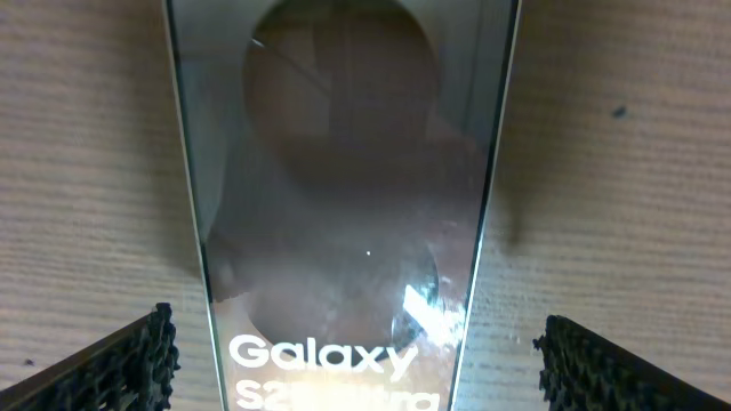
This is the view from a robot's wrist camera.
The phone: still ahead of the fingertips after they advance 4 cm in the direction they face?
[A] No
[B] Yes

[A] No

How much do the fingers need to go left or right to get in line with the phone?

0.5 cm to the left

